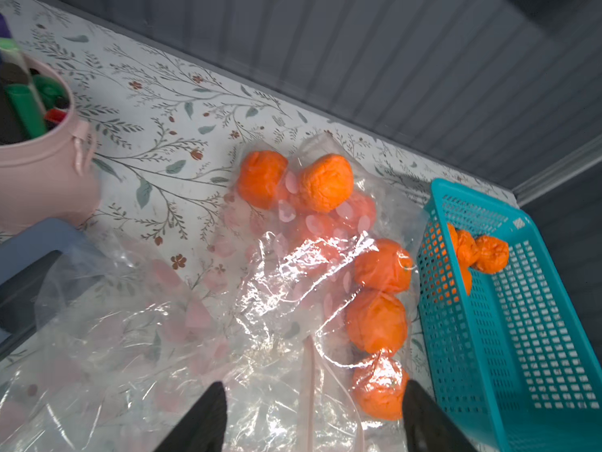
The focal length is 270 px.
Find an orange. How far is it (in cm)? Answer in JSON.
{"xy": [327, 177], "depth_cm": 29.6}
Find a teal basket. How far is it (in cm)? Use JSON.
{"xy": [521, 387], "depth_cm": 45.5}
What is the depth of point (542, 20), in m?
0.450
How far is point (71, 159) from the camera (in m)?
0.223
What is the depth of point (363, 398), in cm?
29.6
